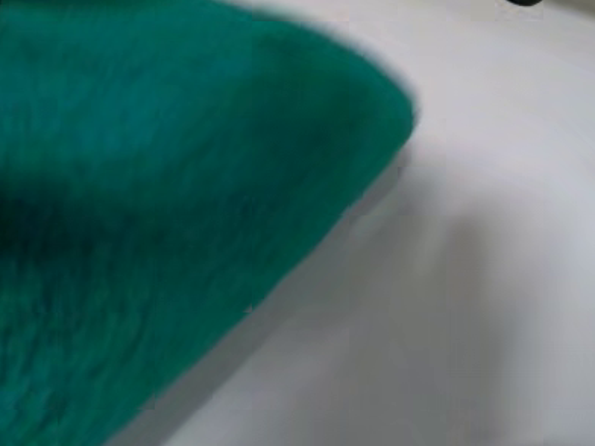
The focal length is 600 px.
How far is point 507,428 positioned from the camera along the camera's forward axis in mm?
150

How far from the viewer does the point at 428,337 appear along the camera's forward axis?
0.560 ft

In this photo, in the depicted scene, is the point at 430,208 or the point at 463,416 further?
the point at 430,208

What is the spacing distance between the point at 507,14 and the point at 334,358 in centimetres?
43.5

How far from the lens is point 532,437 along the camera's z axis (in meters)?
0.15

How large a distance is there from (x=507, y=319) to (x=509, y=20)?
376 millimetres

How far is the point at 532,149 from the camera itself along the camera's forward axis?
0.28 meters

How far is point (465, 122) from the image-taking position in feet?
0.96

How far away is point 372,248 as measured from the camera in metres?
0.20

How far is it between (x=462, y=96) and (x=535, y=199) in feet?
0.32

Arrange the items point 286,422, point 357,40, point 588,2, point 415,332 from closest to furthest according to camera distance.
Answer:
1. point 286,422
2. point 415,332
3. point 357,40
4. point 588,2

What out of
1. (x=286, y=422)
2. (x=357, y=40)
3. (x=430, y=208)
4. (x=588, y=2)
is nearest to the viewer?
(x=286, y=422)

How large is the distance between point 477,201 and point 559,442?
0.10 meters

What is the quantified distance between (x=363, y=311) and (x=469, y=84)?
0.679ft

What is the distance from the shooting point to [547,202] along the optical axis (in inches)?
9.54

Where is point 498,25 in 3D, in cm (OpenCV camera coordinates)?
(15.4, -15.3, 46.5)

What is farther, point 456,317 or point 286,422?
point 456,317

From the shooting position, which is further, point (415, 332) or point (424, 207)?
point (424, 207)

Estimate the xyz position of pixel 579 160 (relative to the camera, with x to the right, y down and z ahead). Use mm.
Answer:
(127, -29, 280)

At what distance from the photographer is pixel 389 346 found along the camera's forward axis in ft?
0.54

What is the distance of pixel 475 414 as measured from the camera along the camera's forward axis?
152 mm

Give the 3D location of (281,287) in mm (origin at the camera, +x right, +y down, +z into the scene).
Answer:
(-5, 19, 176)
